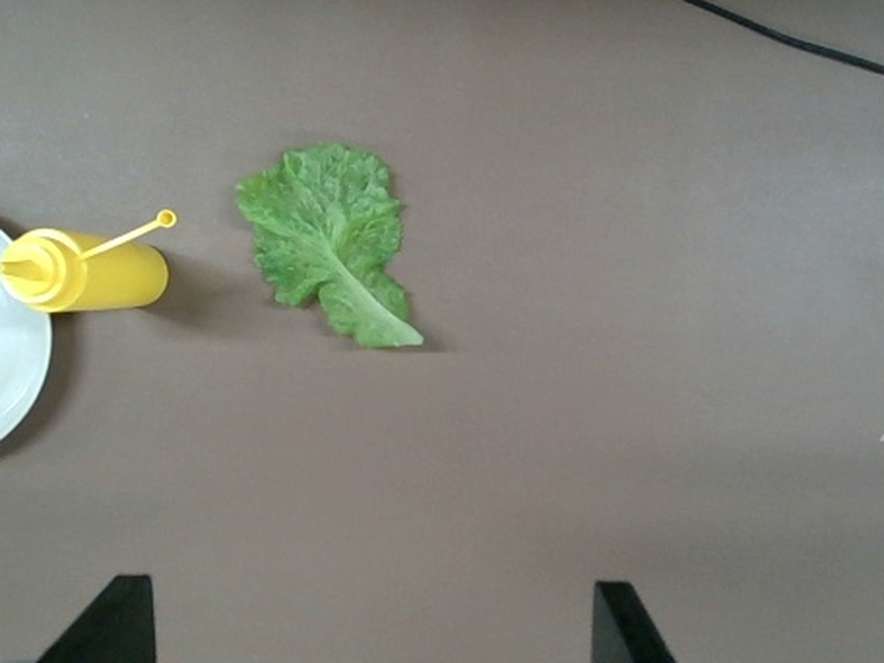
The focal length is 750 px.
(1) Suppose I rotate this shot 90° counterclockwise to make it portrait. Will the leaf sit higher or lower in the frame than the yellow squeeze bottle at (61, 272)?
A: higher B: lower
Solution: A
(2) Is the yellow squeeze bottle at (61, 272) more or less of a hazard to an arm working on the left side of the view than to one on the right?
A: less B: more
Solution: B
